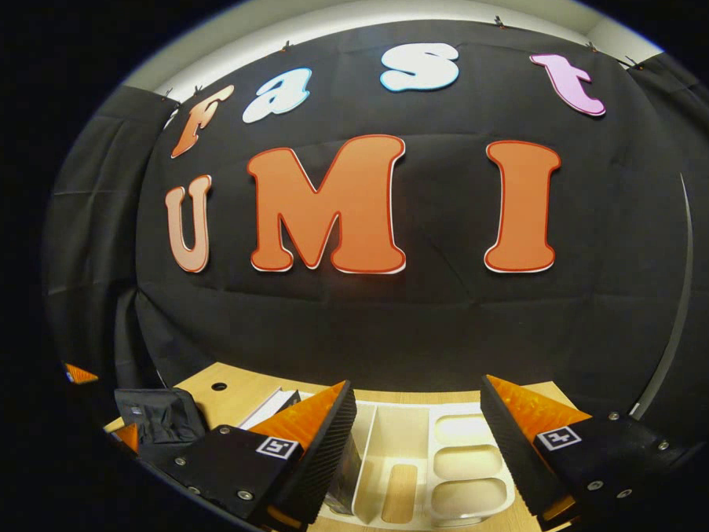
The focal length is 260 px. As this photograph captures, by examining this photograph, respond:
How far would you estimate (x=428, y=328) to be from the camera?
52.1cm

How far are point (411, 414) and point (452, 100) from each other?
0.683 meters

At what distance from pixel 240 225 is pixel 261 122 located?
0.321m

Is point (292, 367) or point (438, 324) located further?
point (292, 367)

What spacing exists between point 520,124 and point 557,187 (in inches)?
7.05

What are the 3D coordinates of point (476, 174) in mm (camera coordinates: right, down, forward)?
(225, -205, 420)

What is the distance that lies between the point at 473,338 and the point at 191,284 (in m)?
0.819

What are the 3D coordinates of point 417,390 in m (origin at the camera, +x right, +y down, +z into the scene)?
(0.150, 0.371, 0.580)

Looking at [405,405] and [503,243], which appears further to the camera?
[503,243]

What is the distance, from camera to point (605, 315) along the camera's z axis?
0.391 metres

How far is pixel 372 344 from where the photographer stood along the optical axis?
0.569m

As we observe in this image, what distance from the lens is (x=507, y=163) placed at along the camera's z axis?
1.304 ft

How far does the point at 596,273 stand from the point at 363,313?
0.563 metres

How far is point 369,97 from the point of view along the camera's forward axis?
470 mm

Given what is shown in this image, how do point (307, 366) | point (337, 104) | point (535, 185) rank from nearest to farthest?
point (535, 185) → point (337, 104) → point (307, 366)

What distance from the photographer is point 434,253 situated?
1.554 feet

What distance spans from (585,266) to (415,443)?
0.547 meters

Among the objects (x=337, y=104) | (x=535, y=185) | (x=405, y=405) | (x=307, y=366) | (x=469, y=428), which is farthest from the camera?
(x=307, y=366)

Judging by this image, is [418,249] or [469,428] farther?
[418,249]

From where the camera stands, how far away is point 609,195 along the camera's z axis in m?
0.344

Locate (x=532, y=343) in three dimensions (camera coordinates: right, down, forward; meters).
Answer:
(0.411, 0.212, 0.466)

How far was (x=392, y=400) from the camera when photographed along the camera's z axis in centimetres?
55.9

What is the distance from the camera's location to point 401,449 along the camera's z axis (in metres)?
0.318
